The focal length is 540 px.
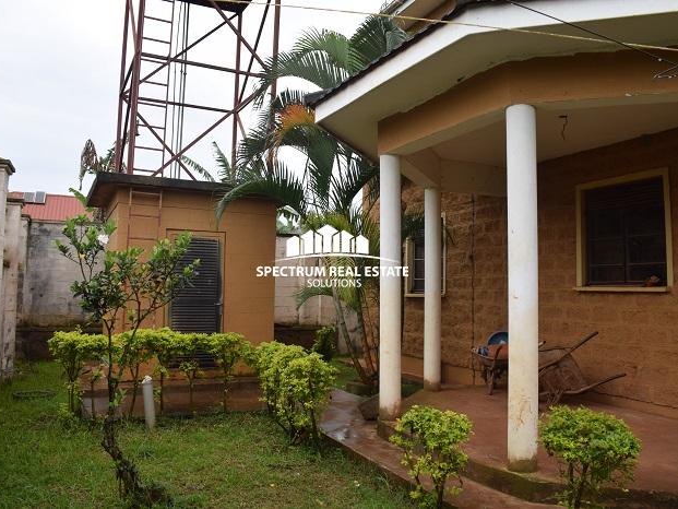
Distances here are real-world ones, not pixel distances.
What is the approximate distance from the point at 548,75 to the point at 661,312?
2.87 m

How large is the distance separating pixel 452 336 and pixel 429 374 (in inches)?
62.2

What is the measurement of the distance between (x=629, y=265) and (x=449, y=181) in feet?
7.26

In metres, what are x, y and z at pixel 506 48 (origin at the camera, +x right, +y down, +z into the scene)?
(1.23, -1.52, 3.97)

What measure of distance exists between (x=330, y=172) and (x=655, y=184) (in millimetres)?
3687

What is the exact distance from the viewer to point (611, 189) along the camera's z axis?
6009 millimetres

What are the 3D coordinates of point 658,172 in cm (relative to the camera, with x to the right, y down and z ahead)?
(324, -84, 548)

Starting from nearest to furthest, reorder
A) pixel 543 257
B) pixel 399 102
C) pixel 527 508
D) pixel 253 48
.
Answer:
pixel 527 508
pixel 399 102
pixel 543 257
pixel 253 48

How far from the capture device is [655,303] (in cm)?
546

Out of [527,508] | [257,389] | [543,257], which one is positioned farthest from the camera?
[257,389]

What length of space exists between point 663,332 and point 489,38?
11.5 feet

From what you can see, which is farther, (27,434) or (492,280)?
(492,280)

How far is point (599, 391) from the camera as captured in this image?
5.89m

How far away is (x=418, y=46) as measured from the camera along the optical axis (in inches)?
166

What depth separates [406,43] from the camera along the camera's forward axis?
4279 millimetres

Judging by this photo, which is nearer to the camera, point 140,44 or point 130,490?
point 130,490

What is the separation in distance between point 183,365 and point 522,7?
5.09 meters

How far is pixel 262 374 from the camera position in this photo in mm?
5594

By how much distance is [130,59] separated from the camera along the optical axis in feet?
31.4

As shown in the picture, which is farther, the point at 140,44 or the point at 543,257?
the point at 140,44

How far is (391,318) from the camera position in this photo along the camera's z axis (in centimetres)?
528

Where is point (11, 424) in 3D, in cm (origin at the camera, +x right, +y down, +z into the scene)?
(-362, 187, 590)

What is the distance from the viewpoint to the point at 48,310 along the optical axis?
1141cm
